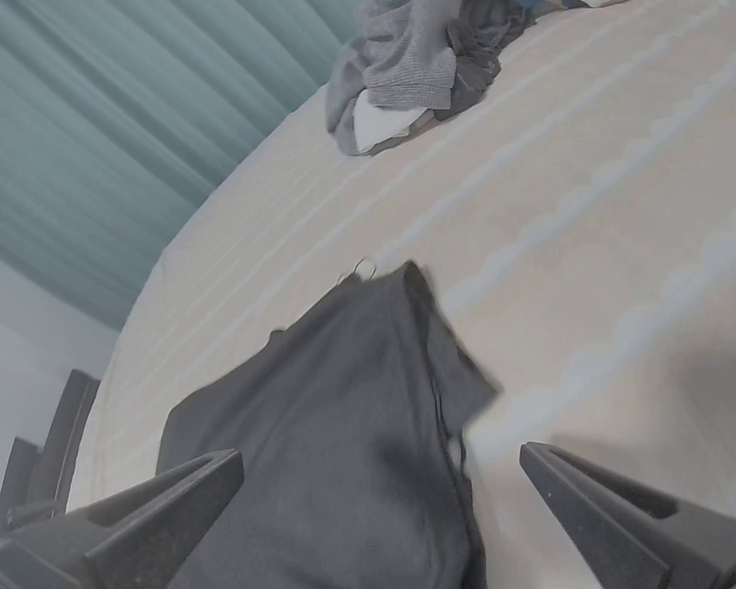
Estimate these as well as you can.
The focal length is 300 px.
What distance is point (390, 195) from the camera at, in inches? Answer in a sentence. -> The z-distance from the camera to point (390, 195) is 10.6 inches.
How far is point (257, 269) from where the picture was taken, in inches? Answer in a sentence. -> The camera depth at point (257, 269) is 14.6 inches.
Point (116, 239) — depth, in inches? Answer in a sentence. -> Seen from the camera, point (116, 239) lies at a depth of 62.4 inches.
